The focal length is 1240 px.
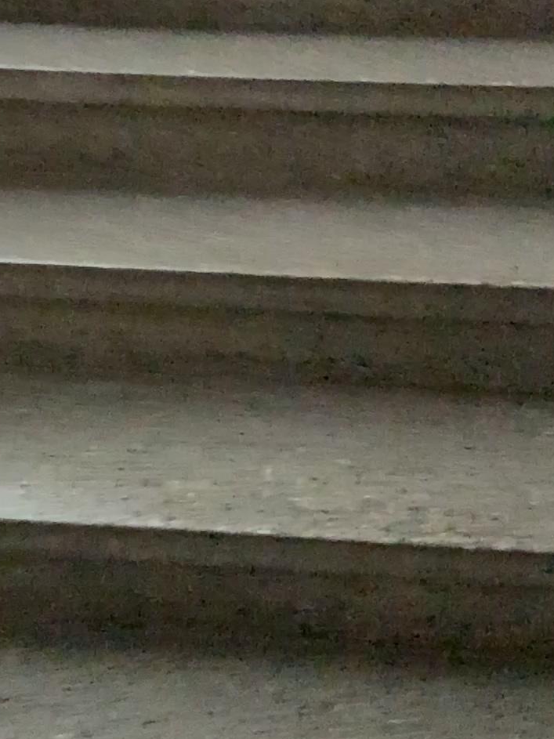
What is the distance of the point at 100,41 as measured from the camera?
68.5 inches

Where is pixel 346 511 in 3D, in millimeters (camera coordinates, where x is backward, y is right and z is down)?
(-1297, 71, 145)

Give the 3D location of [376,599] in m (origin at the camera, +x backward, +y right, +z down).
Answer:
(-1.32, 0.10, 0.24)

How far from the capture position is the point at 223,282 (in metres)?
1.48

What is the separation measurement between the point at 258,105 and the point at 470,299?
43 cm

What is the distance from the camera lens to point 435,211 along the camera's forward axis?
1679 mm

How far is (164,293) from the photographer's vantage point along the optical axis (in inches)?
58.8

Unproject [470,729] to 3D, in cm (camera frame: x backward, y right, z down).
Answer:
(-124, 19, 35)

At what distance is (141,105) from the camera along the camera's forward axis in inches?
66.5

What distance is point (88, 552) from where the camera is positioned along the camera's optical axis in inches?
51.0

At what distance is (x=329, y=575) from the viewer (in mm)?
1294

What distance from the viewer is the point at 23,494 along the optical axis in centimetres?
130

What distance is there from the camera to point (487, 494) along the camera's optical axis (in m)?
1.34
